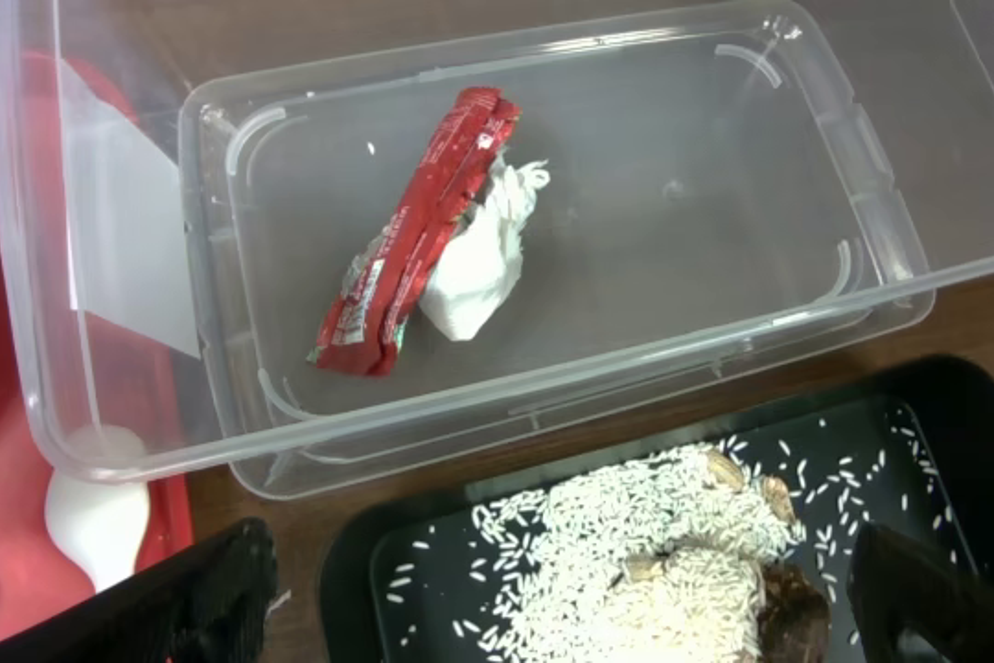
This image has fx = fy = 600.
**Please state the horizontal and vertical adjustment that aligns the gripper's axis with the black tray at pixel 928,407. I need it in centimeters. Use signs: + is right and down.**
16.2, 7.0

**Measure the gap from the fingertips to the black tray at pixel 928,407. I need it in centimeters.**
23.4

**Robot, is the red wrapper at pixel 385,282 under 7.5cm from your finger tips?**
No

